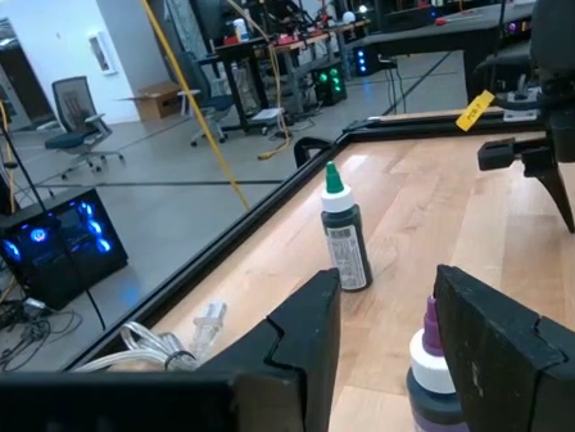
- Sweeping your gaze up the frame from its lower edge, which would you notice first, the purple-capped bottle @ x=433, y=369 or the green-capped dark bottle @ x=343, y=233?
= the purple-capped bottle
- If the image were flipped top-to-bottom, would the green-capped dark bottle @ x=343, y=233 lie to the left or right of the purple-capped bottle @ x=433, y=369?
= left
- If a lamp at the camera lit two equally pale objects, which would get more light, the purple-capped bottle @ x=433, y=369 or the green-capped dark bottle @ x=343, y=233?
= the purple-capped bottle
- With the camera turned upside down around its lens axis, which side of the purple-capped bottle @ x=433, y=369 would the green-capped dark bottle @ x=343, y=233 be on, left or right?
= right
